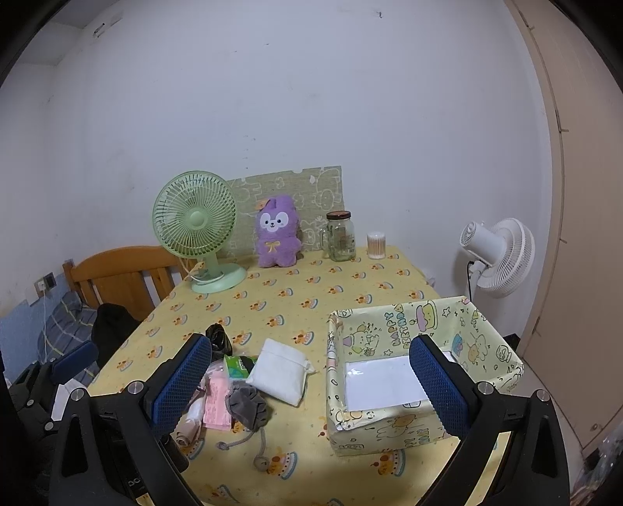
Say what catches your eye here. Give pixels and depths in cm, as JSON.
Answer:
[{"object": "white pouch", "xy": [278, 376], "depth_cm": 28.8}, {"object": "white sheet", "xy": [384, 383], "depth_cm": 28.2}, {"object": "white floor fan", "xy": [500, 257], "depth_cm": 60.9}, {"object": "open fabric bin", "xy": [421, 327], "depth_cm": 30.8}]

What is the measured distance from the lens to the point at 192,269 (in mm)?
811

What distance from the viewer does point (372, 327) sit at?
0.31 meters

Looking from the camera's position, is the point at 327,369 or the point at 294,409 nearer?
the point at 327,369

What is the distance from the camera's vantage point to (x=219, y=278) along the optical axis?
2.144ft

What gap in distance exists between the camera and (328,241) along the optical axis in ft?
2.37

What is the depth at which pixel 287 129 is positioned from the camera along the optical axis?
0.68 m

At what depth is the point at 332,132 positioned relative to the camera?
2.234ft

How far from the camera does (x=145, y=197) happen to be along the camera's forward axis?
749 millimetres

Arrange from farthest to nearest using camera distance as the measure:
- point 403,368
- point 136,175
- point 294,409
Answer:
point 136,175 → point 403,368 → point 294,409

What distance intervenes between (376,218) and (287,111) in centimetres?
46.7

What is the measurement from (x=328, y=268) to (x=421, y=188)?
0.44 meters

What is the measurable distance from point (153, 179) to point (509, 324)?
1.85 meters

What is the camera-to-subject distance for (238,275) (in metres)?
0.68

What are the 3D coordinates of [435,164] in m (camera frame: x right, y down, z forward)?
(0.441, -0.365, 0.702)

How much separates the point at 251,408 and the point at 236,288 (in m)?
0.43

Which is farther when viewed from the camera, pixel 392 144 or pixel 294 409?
pixel 392 144

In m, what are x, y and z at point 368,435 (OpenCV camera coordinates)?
(0.051, 0.146, 0.167)
